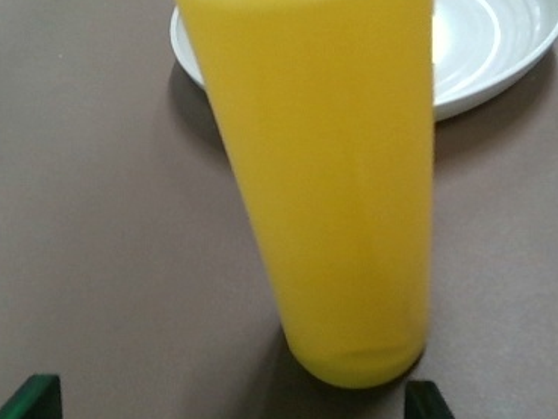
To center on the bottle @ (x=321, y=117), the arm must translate right.
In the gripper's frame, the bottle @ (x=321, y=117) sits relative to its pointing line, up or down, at 7.7 cm up.
